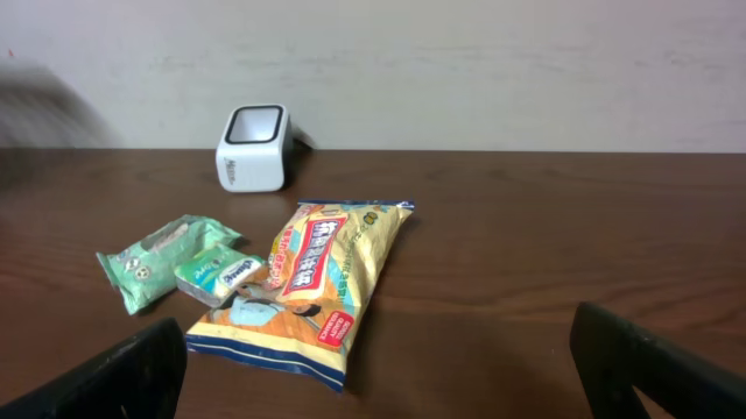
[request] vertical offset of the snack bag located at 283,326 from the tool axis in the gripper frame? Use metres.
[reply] 0.107 m down
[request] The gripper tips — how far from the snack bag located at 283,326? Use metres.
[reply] 0.175 m
